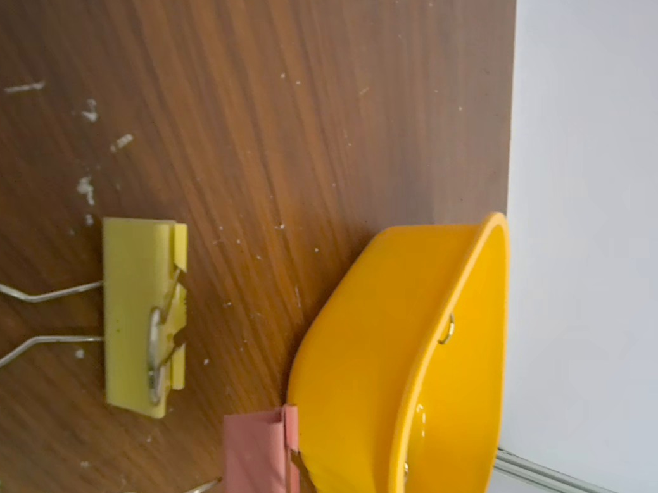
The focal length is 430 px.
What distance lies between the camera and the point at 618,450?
0.70 metres

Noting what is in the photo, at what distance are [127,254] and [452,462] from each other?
0.34m

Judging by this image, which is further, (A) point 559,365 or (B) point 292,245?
(A) point 559,365

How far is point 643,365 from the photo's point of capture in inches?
24.06

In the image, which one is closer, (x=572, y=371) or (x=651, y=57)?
(x=651, y=57)

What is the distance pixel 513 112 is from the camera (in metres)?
0.53

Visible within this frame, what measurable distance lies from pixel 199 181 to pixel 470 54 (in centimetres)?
31.0

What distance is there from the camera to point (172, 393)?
5.67 inches

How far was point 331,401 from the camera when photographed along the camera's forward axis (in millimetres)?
178

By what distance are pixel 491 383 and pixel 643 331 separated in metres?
0.38

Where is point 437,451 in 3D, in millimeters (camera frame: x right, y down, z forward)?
(94, 170, 368)

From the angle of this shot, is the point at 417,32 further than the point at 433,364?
No

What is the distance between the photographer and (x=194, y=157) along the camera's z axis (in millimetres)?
144

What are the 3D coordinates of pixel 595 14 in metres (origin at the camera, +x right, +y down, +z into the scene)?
(0.244, -0.199, 0.456)

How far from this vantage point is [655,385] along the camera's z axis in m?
0.62

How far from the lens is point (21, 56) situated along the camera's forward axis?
0.322ft

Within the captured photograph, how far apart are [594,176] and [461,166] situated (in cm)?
21.3

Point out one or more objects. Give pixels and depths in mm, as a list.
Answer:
- yellow binder clip (140, 314): 113 mm
